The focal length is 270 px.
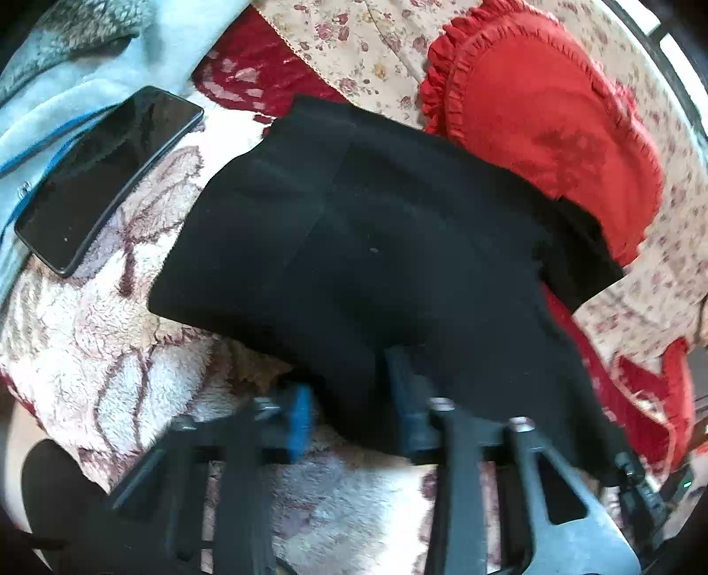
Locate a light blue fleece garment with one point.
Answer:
(67, 89)

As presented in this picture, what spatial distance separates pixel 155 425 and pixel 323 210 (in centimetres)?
13.8

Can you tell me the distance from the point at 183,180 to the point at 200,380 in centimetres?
12.0

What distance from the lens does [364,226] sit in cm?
14.6

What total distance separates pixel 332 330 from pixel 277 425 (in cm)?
4.9

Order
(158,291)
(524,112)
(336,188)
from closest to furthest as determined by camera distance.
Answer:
(158,291) < (336,188) < (524,112)

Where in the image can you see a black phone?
(105,177)

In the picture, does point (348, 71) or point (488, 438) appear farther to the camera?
point (348, 71)

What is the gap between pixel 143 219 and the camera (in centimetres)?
12.1

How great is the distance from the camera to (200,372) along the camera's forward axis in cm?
10.8

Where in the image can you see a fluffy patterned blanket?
(111, 354)

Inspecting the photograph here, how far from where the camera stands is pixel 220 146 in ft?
0.537

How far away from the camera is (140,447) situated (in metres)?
0.083

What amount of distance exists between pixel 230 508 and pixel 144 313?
4.10 inches

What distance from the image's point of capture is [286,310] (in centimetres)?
11.0

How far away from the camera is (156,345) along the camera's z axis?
0.103 meters

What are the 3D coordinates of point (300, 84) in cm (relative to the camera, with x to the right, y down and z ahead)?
(-5.6, -23.2, 23.8)

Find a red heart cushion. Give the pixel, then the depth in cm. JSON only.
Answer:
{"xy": [544, 110], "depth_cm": 20.0}

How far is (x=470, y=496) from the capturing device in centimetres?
4.4

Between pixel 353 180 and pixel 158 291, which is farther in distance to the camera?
pixel 353 180

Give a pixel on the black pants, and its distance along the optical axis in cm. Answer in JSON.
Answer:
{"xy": [376, 247], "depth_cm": 14.1}

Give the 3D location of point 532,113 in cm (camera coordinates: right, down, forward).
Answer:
(20.9, -20.5, 21.0)
